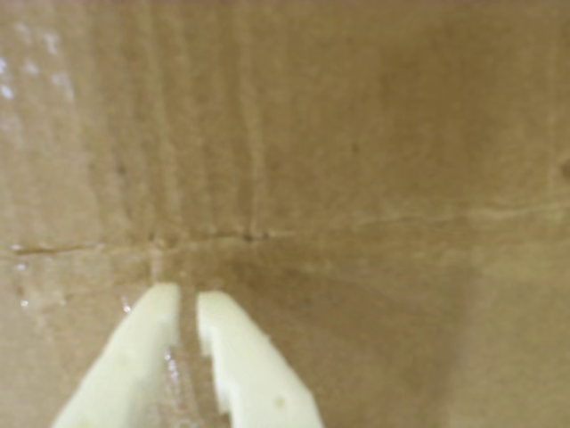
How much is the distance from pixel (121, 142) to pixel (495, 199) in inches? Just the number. 2.1
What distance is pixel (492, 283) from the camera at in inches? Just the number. 4.5
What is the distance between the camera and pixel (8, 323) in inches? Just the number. 4.7
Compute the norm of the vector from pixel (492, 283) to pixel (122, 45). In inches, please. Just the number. 2.5
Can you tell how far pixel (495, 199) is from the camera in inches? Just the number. 4.4
